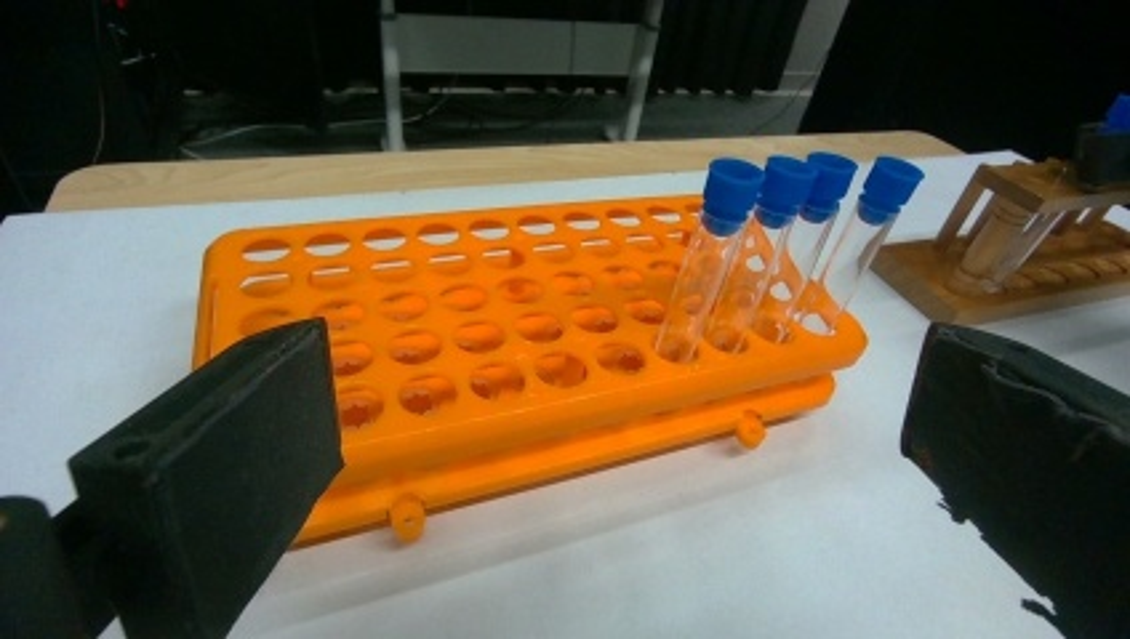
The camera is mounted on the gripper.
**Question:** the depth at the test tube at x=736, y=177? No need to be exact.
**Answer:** About 0.17 meters.

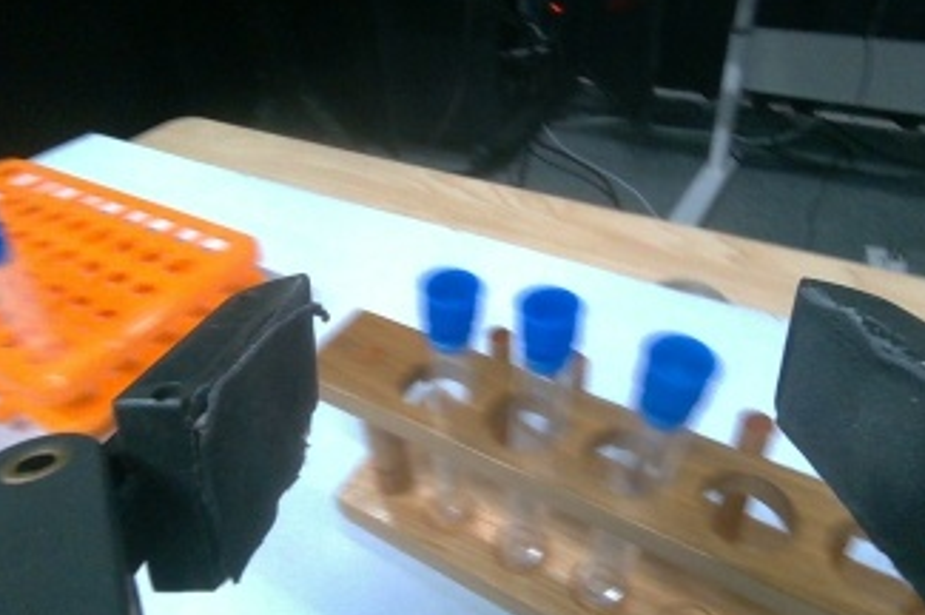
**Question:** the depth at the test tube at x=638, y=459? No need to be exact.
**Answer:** About 0.16 meters.

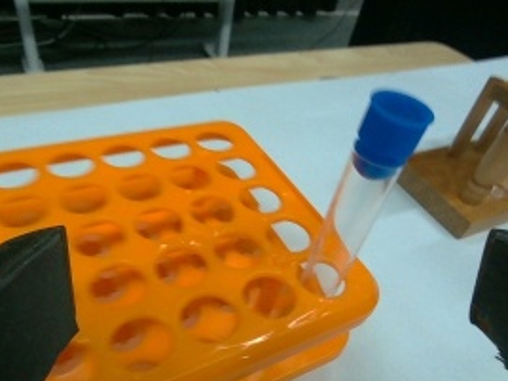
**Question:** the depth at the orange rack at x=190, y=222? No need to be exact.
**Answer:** About 0.16 meters.

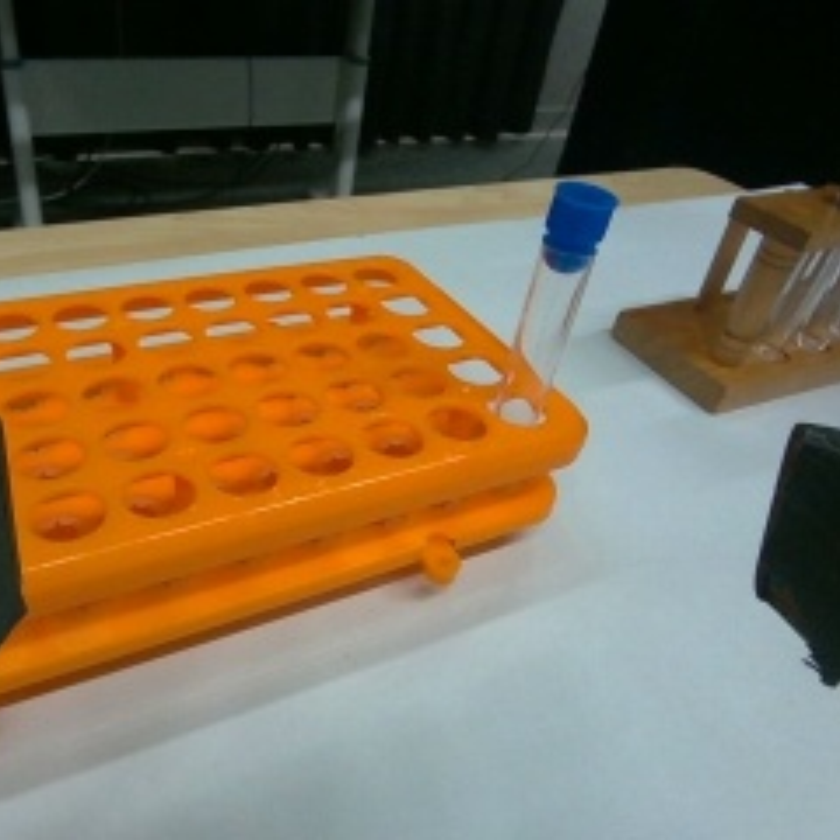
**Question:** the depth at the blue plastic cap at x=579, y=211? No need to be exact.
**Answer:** About 0.19 meters.

